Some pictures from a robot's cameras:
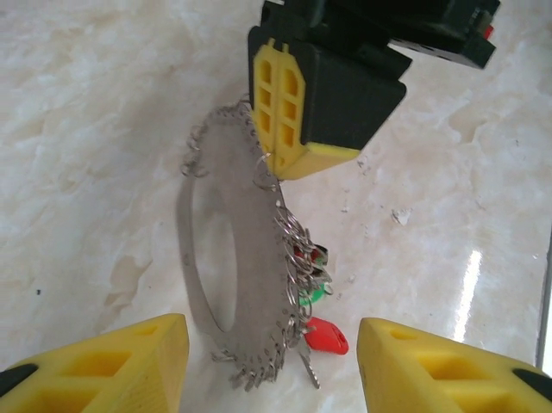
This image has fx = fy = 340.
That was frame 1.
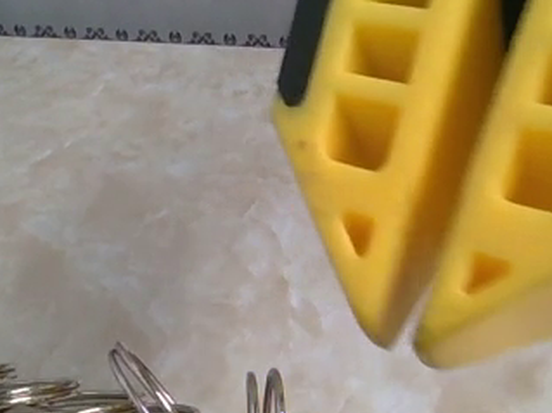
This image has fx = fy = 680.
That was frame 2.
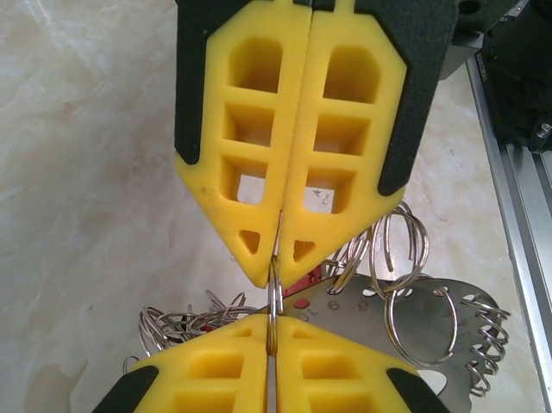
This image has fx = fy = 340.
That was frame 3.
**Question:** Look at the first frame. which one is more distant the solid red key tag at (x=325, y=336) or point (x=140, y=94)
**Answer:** It would be point (x=140, y=94).

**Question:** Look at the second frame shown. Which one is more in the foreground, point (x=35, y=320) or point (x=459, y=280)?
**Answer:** Point (x=459, y=280), by the look of it.

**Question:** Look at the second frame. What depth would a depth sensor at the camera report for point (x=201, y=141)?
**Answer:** It's roughly 53 centimetres from the lens.

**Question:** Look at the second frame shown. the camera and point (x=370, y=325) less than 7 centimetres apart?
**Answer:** no

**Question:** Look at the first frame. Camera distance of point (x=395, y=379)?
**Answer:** 7 centimetres from the camera.

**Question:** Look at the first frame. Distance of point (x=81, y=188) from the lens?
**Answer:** I'd estimate 30 centimetres.

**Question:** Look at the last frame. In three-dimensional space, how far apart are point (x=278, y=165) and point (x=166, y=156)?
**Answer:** 21 centimetres or so.

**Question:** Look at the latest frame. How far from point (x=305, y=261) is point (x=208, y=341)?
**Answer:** Estimated: 3 centimetres.

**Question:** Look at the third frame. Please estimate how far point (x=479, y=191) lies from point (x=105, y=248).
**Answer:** Around 28 centimetres, point to point.

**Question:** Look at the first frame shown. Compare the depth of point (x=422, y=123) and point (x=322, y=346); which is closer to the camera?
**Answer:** Point (x=322, y=346), by the look of it.

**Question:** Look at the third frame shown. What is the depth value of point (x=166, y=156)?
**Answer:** Approximately 26 centimetres.

